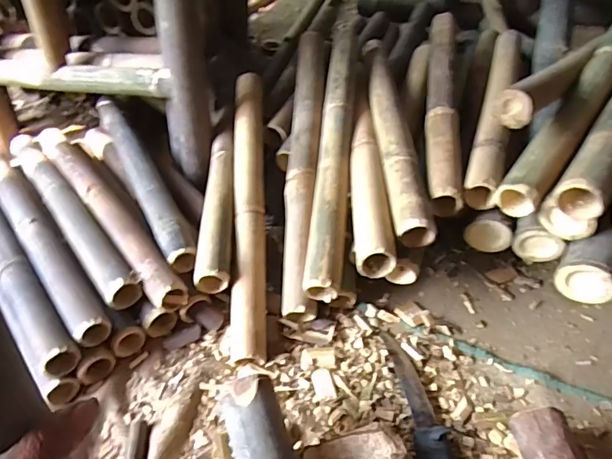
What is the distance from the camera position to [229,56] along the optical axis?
1.225m

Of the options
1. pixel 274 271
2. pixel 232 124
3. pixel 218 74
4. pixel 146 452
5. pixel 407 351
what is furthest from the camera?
pixel 218 74

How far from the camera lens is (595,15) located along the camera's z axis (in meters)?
1.224

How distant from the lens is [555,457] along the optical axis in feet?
1.805

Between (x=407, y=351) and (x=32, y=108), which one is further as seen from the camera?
(x=32, y=108)

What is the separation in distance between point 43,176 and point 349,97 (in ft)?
2.183

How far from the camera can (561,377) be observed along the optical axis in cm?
68.5

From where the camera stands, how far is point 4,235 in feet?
2.828

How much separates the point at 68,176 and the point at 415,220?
0.716 m

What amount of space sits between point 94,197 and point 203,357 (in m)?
0.406

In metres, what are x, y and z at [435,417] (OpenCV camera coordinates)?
(0.180, 0.261, 0.647)

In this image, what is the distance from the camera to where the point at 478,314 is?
770 mm

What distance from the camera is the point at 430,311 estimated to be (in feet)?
2.534

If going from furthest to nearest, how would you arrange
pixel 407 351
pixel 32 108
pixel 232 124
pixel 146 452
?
pixel 32 108 → pixel 232 124 → pixel 407 351 → pixel 146 452

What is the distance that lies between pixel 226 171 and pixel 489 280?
20.81 inches

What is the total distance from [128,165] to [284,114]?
1.152 ft

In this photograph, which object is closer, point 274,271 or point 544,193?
point 544,193

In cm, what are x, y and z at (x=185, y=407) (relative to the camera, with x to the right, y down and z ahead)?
(-17.6, 26.0, 67.8)

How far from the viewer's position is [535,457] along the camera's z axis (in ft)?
1.849

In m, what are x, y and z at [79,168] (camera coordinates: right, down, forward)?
(-0.474, -0.128, 0.971)

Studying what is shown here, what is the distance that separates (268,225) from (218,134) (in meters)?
0.234

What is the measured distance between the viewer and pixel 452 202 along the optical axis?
2.406 feet

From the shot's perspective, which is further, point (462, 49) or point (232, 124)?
point (462, 49)
